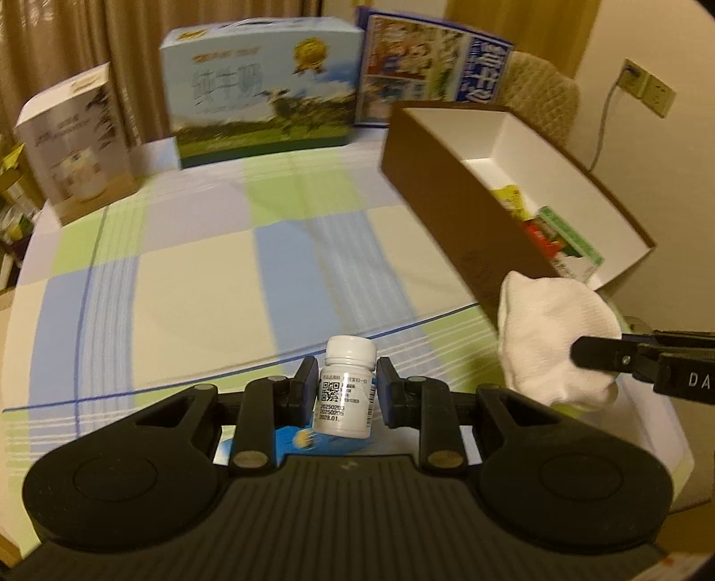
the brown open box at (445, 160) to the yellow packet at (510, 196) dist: 20.0 cm
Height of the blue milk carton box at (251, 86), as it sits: 20.2 cm
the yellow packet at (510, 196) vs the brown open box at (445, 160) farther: the yellow packet
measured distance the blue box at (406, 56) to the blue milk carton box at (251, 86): 26.6 cm
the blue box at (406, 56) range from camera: 45.9 cm
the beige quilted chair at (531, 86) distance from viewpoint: 60.8 cm
